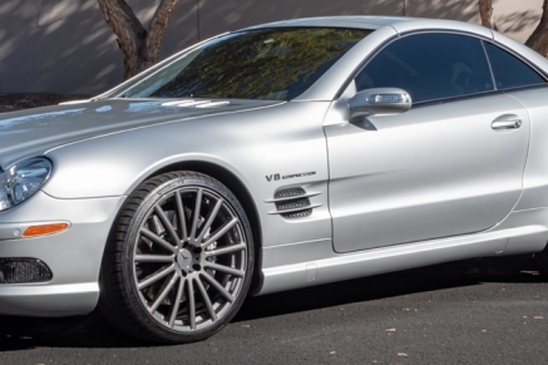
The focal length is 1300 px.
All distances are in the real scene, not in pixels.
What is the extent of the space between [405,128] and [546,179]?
1.10 metres

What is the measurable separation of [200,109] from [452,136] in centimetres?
137

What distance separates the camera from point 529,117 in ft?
23.8

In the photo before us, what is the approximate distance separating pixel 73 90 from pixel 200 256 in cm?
1438

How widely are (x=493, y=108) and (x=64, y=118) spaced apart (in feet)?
7.66

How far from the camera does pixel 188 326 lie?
5.95 m

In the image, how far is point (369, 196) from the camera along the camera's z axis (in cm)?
648

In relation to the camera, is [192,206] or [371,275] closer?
[192,206]

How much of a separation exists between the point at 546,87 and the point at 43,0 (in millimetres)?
13538

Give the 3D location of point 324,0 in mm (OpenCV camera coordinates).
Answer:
(759, -2753, 19702)

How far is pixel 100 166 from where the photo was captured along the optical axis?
223 inches

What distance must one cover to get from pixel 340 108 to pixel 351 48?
51 cm

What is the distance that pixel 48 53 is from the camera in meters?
20.0

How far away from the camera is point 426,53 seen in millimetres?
7129

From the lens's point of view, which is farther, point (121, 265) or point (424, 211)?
point (424, 211)

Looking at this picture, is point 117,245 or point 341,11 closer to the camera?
point 117,245

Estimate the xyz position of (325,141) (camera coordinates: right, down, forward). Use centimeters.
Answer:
(25, -20, 634)

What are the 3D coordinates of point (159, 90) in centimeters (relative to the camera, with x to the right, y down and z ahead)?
(-63, -51, 718)

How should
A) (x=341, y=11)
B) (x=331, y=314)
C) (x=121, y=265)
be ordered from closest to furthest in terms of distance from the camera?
1. (x=121, y=265)
2. (x=331, y=314)
3. (x=341, y=11)

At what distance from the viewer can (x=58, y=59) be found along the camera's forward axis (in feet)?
65.8

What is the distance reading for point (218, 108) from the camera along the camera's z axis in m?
6.43

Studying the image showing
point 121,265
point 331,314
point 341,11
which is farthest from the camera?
point 341,11

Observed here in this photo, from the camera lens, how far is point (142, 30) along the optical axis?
1702cm
